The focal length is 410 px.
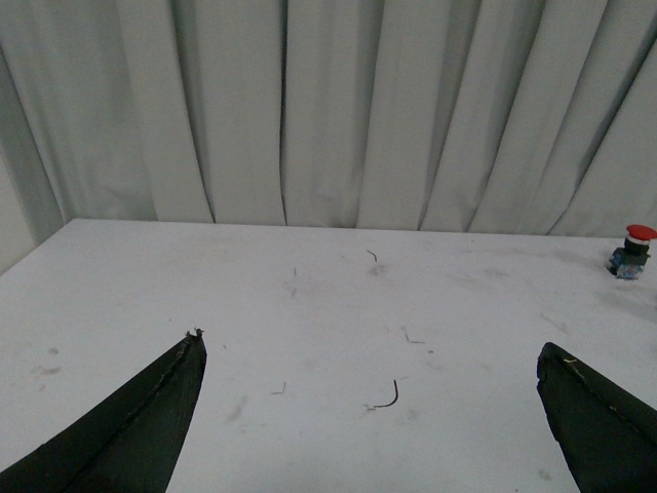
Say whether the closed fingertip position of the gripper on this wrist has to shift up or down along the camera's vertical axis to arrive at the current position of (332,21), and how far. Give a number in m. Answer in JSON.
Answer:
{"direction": "up", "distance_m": 0.311}

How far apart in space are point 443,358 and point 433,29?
1.315 feet

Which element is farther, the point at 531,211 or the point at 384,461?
the point at 531,211

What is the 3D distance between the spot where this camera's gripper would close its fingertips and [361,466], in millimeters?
289

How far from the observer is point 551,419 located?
94 millimetres

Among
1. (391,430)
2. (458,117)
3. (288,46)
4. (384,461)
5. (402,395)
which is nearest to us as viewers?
(384,461)

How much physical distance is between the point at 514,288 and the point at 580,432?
53.4 cm

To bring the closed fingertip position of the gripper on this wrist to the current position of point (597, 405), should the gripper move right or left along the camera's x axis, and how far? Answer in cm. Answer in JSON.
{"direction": "right", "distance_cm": 4.4}

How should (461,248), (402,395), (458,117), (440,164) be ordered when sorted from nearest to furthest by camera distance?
(402,395), (458,117), (440,164), (461,248)

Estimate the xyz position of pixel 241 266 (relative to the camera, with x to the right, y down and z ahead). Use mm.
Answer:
(-127, 21, 594)

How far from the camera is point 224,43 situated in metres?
0.524

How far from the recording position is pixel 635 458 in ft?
0.236

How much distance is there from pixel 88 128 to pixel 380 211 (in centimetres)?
46.2

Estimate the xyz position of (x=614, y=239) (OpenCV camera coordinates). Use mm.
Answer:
(499, -21, 710)

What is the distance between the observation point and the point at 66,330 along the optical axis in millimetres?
470

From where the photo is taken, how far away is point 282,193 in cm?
66.7

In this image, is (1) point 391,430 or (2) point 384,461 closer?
(2) point 384,461

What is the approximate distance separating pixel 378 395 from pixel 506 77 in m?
0.452

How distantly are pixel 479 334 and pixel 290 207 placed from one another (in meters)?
0.357

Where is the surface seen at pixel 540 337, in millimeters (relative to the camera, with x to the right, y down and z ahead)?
(255, 103, 490)

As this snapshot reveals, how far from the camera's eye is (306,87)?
55.8cm

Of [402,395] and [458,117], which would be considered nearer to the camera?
[402,395]

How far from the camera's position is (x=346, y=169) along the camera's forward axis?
0.638 meters

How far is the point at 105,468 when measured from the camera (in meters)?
0.064

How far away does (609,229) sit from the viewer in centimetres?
69.9

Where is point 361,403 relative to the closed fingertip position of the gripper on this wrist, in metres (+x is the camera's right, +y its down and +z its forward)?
(0.023, 0.126, 0.295)

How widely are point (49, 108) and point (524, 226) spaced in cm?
75.9
